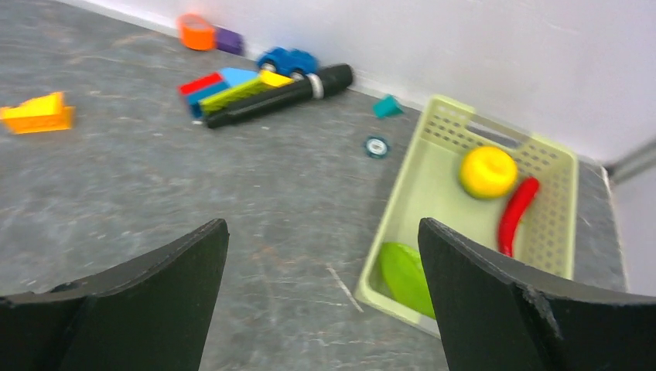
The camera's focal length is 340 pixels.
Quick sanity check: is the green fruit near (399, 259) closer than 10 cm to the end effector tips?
Nope

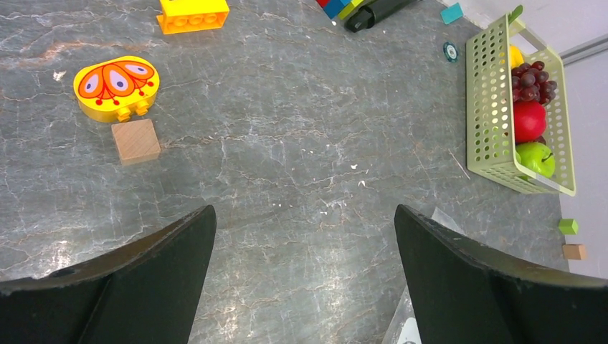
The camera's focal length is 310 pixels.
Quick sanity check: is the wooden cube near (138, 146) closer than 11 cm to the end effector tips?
Nope

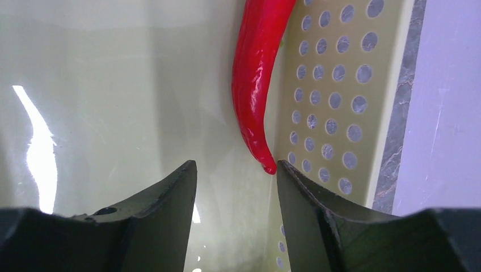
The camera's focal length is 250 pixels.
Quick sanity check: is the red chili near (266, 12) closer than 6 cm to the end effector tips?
Nope

